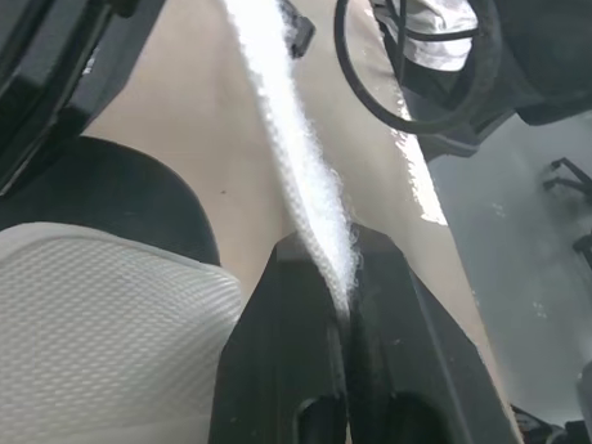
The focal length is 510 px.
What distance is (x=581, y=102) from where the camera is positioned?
907 millimetres

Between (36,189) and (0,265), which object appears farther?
(36,189)

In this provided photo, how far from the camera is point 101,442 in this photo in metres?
0.079

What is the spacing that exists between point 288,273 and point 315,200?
0.011 meters

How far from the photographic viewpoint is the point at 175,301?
0.101 m

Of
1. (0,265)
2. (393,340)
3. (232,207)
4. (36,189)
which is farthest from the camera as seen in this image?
(232,207)

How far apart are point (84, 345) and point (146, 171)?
8.7 cm

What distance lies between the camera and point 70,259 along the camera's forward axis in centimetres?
9.3

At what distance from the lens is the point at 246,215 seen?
0.210m

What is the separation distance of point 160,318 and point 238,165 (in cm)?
13.3

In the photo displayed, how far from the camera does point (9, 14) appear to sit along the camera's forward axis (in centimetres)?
10.5

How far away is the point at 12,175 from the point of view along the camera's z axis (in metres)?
0.115

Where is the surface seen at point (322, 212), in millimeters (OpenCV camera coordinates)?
(4, -1, 71)

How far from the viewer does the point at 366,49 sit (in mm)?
360

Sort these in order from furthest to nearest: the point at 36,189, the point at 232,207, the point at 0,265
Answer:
the point at 232,207 > the point at 36,189 > the point at 0,265

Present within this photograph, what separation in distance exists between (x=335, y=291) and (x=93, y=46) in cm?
8.3

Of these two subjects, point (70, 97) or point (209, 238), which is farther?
point (209, 238)

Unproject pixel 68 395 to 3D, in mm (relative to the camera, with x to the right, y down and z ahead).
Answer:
(-37, 28, 81)

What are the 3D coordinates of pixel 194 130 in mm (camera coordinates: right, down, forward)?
(-43, -39, 216)

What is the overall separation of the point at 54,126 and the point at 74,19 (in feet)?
0.079

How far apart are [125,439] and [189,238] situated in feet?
0.283

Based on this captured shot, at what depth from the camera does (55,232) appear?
0.310ft

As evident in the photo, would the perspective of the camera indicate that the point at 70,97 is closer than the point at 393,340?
No
